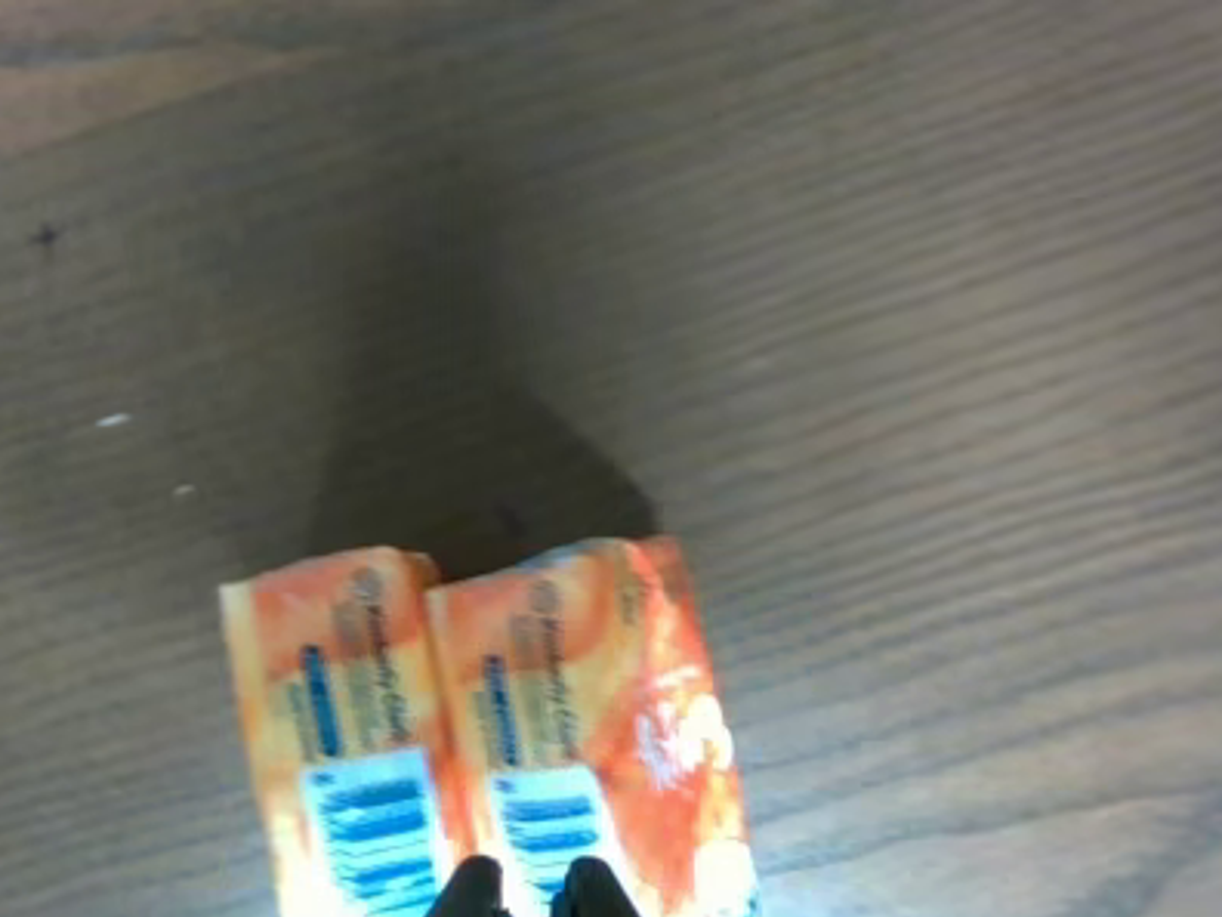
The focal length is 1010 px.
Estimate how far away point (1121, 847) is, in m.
0.183
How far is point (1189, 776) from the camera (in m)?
0.183
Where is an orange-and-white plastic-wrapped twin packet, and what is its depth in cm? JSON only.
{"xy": [319, 619], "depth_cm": 12.7}
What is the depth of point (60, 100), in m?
0.179
